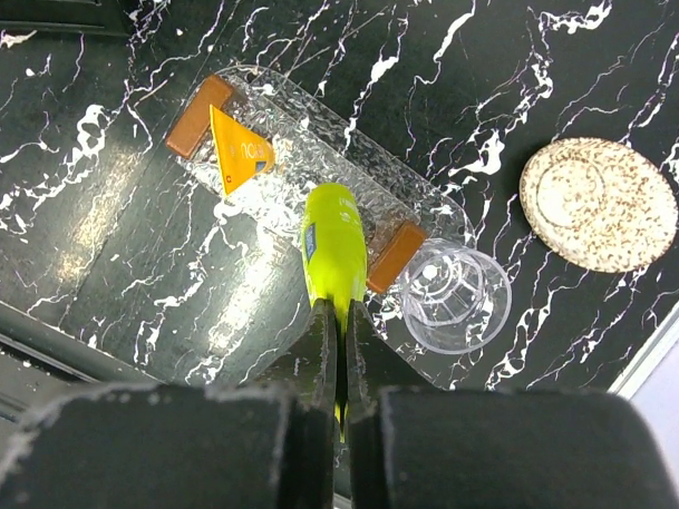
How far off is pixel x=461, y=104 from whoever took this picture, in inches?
~15.1 inches
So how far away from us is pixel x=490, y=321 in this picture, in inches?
~13.2 inches
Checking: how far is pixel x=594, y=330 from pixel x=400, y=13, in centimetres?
~36.2 centimetres
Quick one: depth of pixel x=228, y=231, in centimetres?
~39.8 centimetres
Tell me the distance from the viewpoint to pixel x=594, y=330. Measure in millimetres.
~443 millimetres
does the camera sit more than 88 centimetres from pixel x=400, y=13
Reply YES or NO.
NO
